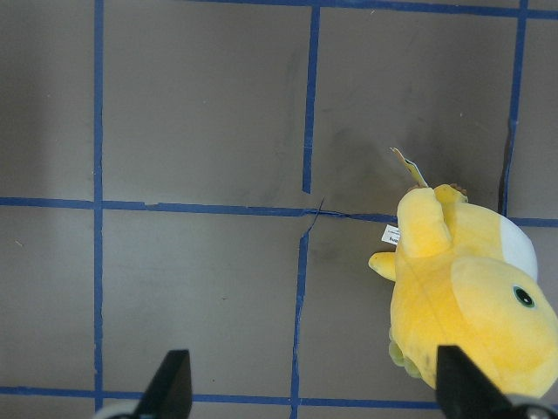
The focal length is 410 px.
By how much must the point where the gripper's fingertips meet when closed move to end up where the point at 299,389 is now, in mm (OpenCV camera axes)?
(11, 161, 335)

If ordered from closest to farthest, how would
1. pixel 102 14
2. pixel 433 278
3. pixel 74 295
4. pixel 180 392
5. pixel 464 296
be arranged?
pixel 180 392 → pixel 464 296 → pixel 433 278 → pixel 102 14 → pixel 74 295

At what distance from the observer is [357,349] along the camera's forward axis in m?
0.490

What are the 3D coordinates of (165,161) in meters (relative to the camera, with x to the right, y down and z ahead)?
(-0.132, -0.056, 0.465)

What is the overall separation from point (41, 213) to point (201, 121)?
21.6 cm

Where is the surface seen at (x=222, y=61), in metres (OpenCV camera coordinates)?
(-0.064, -0.167, 0.453)

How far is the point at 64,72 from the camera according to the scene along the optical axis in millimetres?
453

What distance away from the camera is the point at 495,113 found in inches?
18.18

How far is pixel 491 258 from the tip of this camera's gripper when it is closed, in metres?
0.216

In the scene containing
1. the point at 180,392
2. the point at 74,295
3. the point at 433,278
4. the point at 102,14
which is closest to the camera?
the point at 180,392

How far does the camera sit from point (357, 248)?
47.7 centimetres

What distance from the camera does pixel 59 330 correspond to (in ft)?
1.590

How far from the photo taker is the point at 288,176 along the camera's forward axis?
467mm

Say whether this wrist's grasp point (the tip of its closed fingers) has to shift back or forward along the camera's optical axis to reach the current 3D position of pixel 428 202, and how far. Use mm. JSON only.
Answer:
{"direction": "forward", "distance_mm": 192}

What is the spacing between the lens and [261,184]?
0.468m

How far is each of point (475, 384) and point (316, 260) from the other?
36.2cm

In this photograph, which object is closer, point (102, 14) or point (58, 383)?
point (102, 14)

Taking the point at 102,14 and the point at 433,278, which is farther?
the point at 102,14

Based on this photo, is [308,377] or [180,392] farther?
[308,377]

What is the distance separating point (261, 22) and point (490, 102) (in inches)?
10.82

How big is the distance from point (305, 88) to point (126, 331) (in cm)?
35.5

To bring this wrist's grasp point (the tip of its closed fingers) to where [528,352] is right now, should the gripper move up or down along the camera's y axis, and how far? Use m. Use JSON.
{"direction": "down", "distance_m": 0.034}

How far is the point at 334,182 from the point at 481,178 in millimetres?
171

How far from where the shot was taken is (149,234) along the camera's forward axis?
47.3 cm

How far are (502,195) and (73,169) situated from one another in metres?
0.498

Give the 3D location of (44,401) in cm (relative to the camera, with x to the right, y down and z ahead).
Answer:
(-28.9, 23.5, 49.4)

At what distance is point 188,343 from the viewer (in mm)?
488
